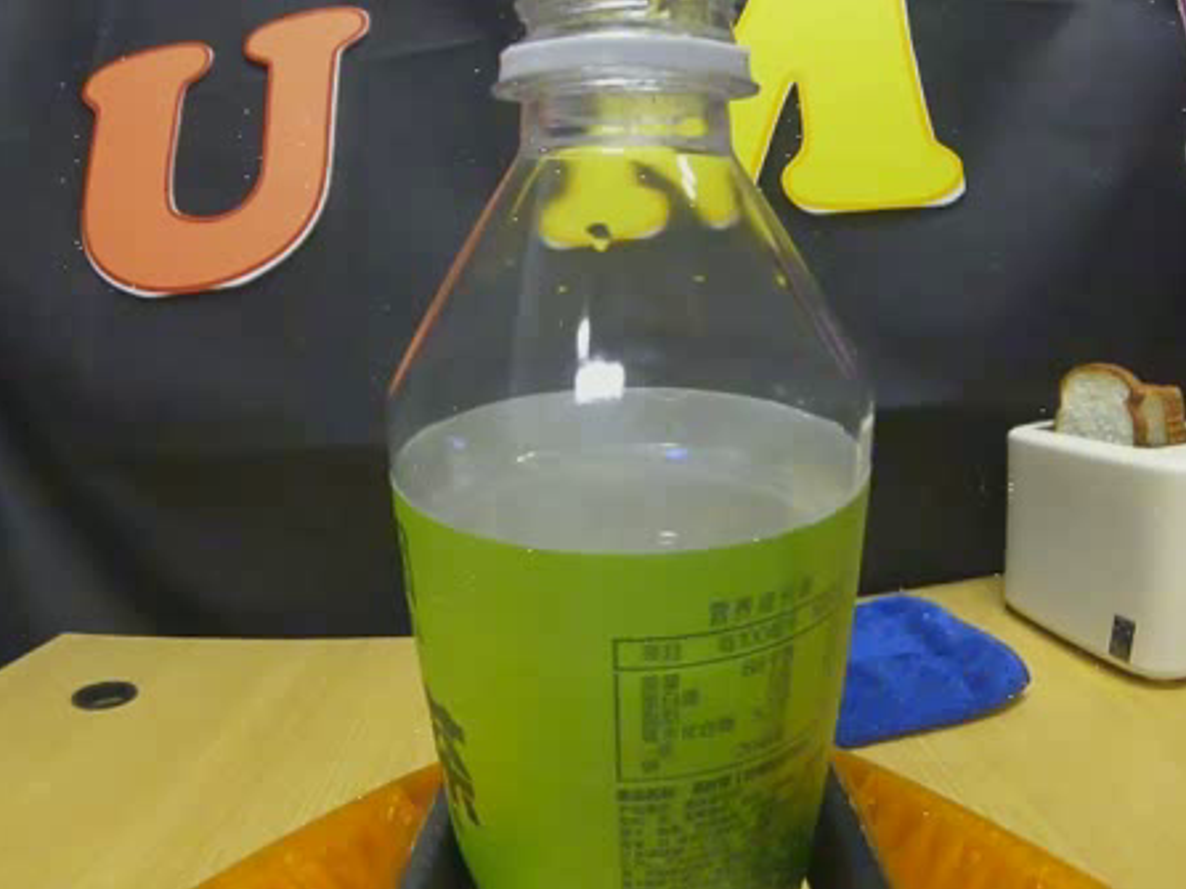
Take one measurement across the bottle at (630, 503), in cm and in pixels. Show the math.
True size ≈ 5.4 cm
Edges: (395, 484), (860, 523)
Size in pixels = sqrt((860 - 395)^2 + (523 - 484)^2) = 467 px
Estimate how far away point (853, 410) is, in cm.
9.6
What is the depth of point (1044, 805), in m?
0.306
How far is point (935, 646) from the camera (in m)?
0.456
